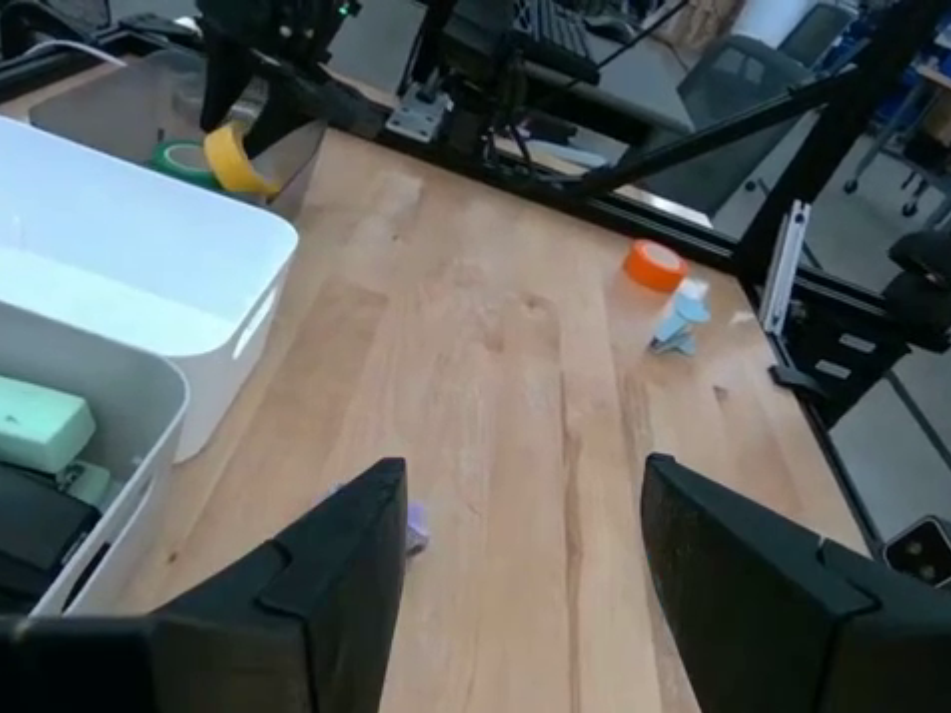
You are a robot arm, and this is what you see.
<question>What left-right and up-down translation of the end effector aligns it with the white bin at (30, 220), leaving depth alone?
(A) right 26.3cm; up 0.7cm
(B) left 26.3cm; up 0.7cm</question>
<answer>B</answer>
